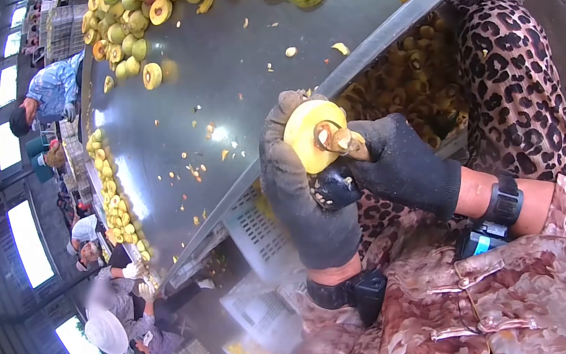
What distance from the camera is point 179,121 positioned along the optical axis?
57.8 cm

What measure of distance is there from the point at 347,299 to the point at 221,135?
371 millimetres

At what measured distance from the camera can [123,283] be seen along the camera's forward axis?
1.451m

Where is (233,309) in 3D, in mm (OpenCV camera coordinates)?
(-261, 640, 1168)

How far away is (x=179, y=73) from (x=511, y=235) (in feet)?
2.089

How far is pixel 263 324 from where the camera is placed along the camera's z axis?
117.0 cm

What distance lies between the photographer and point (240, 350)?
1459mm

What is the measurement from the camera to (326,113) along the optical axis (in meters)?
0.225

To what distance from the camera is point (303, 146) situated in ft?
0.727

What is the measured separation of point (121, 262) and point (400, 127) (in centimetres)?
170.7

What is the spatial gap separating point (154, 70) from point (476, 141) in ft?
2.060

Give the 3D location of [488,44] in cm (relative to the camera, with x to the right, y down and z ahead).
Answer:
(20.0, -13.7, 18.1)

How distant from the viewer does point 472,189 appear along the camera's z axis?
7.71 inches

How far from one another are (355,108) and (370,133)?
34.6cm

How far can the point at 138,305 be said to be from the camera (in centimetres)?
137.5

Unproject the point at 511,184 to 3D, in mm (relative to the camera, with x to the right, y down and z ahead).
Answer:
(210, 7, 180)

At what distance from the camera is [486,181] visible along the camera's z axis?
0.640 feet

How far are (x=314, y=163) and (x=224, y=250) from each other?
1.349 meters
